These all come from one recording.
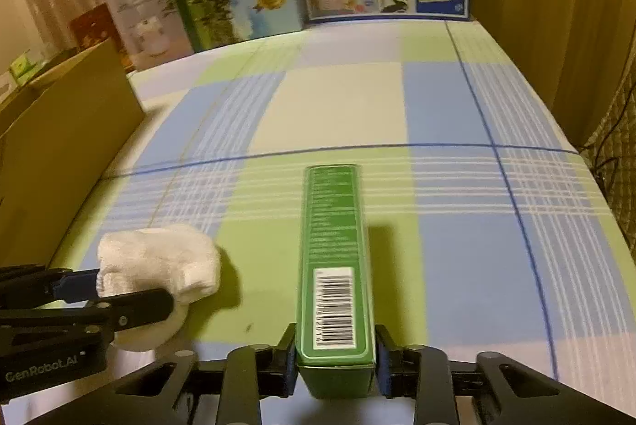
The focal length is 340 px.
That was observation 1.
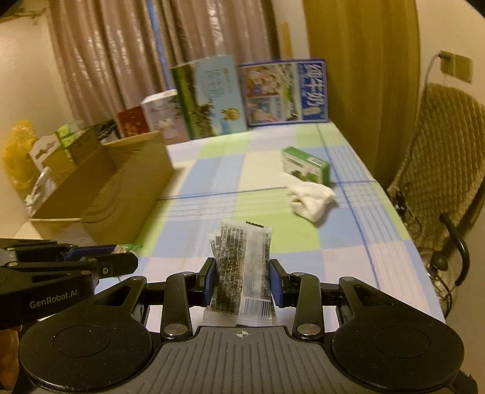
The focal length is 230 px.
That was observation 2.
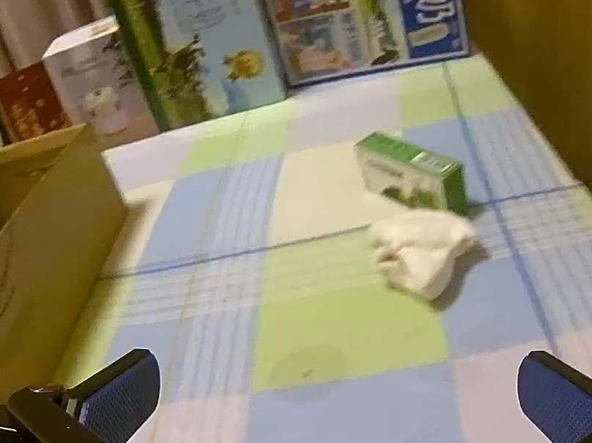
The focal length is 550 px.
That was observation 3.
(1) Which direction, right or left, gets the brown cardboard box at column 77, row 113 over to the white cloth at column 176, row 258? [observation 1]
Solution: Right
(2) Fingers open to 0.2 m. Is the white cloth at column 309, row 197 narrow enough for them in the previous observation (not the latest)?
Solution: Yes
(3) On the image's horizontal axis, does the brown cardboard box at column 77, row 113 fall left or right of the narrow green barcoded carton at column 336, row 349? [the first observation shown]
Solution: Left
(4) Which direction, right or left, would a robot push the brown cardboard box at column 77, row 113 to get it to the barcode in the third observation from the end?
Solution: Right
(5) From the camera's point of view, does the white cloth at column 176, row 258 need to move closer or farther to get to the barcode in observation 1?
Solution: Closer
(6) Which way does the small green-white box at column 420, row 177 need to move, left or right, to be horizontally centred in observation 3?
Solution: Left
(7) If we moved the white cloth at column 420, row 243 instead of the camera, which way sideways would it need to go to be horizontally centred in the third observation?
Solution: Left
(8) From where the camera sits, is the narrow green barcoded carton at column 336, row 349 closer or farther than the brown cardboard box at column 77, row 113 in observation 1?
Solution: Closer
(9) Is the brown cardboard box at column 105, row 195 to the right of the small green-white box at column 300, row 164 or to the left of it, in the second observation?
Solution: Left
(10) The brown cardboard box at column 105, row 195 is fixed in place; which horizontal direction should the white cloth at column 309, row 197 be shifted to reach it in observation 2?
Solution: Left
